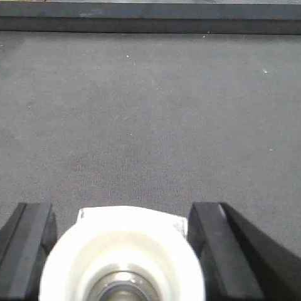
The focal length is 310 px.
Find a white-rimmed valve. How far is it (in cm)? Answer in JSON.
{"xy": [122, 257], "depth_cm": 9.9}
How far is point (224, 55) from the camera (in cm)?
72.4
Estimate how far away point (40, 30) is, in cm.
82.8
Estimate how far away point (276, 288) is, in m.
0.07
